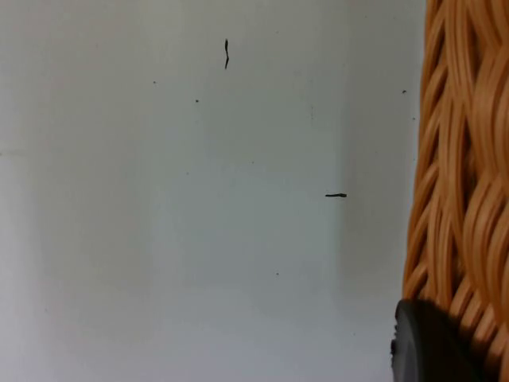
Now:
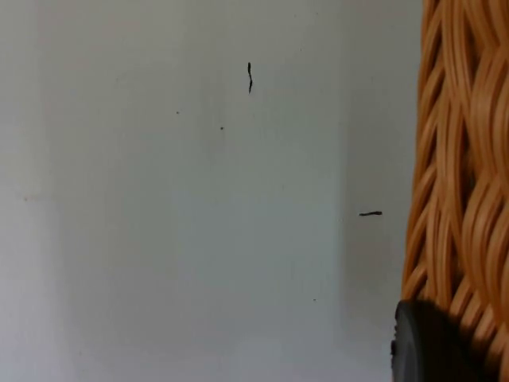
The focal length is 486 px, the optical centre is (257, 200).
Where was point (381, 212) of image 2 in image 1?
[345, 195]
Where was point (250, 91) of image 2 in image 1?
[225, 69]
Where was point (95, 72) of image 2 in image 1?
[76, 36]
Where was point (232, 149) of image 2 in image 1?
[206, 122]
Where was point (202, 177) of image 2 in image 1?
[175, 148]
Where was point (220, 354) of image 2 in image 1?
[183, 320]
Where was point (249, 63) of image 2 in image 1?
[226, 40]
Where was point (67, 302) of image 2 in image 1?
[36, 259]
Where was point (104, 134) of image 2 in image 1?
[81, 97]
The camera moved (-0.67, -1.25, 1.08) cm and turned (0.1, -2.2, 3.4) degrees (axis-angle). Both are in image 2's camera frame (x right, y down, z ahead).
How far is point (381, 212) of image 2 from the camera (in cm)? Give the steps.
Match in image 1: (345, 195)
Lens distortion: small
With the camera's turn undone = (345, 195) rotated by (-0.1, 2.2, -3.4) degrees = (364, 190)
Disparity in y = 190 − 212 = -22 px
Pixels from centre = 190 − 200 = -10 px
Depth = (focal length × move down − pixels from centre × move ahead) / disparity = (486 × (-1.25) − (-10) × 1.08) / (-22) = (-607.5 − (-10.8)) / (-22) = -596.7 / (-22) = 27.1 cm
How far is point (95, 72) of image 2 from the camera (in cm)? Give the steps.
Match in image 1: (76, 36)
Lens distortion: small
With the camera's turn undone = (76, 36) rotated by (-0.1, 2.2, -3.4) degrees = (88, 50)
Disparity in y = 50 − 72 = -22 px
Pixels from centre = 50 − 200 = -150 px
Depth = (focal length × move down − pixels from centre × move ahead) / disparity = (486 × (-1.25) − (-150) × 1.08) / (-22) = (-607.5 − (-162)) / (-22) = -445.5 / (-22) = 20.2 cm
